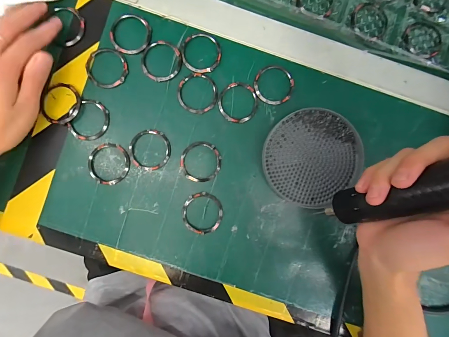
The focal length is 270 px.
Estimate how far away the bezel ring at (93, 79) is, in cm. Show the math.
Opposite edges: (85, 68), (128, 68)
True span ≈ 5.1 cm
Apparent span = 128 − 85 = 43 px
Depth = focal length × true span ÷ apparent span = 270 × 5.1 ÷ 43 = 32.0 cm
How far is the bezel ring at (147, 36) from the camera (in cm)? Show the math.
Opposite edges: (109, 34), (151, 34)
True span ≈ 4.9 cm
Apparent span = 151 − 109 = 42 px
Depth = focal length × true span ÷ apparent span = 270 × 4.9 ÷ 42 = 31.5 cm
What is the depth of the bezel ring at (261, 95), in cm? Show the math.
Opposite edges: (253, 85), (294, 85)
True span ≈ 4.9 cm
Apparent span = 294 − 253 = 41 px
Depth = focal length × true span ÷ apparent span = 270 × 4.9 ÷ 41 = 32.3 cm
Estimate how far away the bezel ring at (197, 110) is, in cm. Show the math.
Opposite edges: (197, 72), (197, 114)
True span ≈ 4.9 cm
Apparent span = 114 − 72 = 42 px
Depth = focal length × true span ÷ apparent span = 270 × 4.9 ÷ 42 = 31.5 cm
